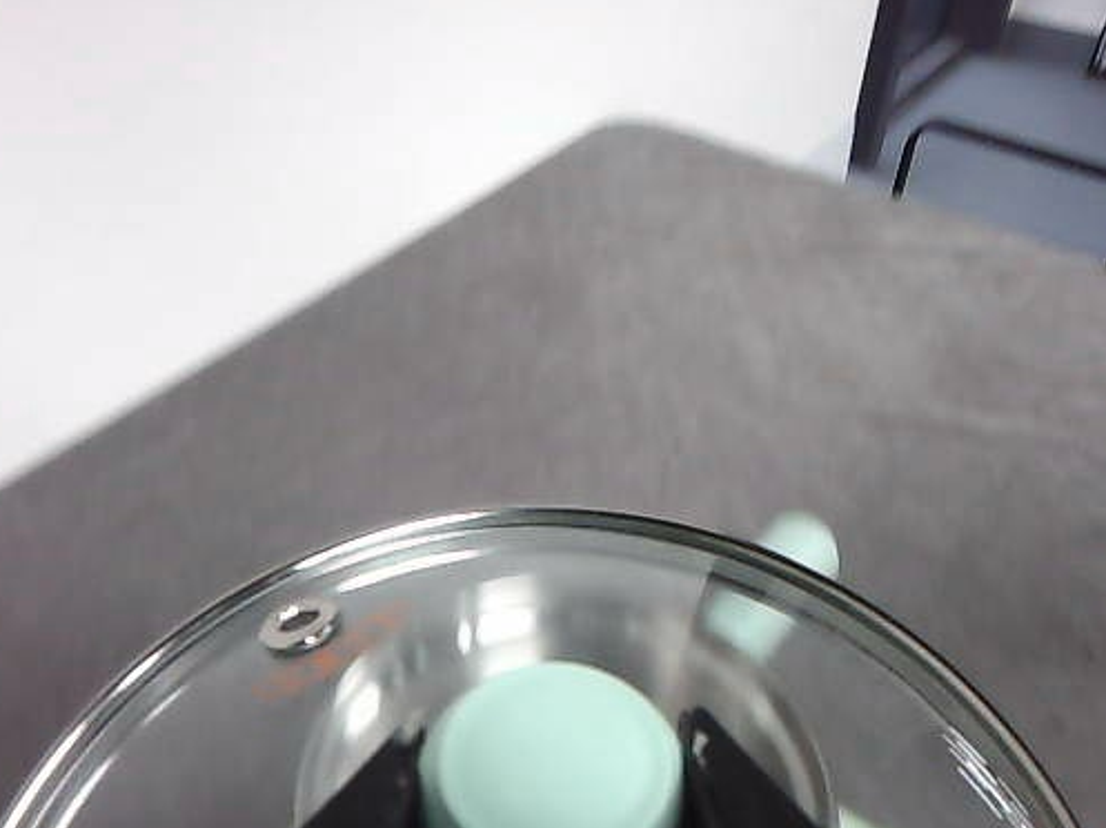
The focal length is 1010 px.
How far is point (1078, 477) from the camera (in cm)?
59.6
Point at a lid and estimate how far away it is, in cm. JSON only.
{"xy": [252, 713], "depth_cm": 17.0}
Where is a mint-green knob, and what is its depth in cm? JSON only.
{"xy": [553, 764], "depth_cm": 10.9}
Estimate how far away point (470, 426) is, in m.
0.61
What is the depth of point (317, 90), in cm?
63.1
